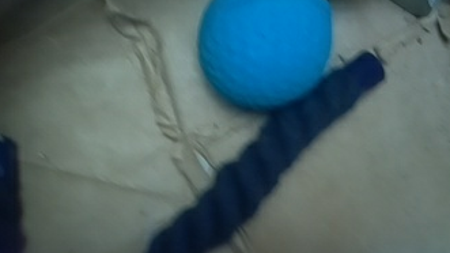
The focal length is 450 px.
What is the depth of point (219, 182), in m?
0.158
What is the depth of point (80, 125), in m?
0.163
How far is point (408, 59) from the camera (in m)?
0.171
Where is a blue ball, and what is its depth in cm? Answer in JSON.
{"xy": [268, 25], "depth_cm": 13.0}
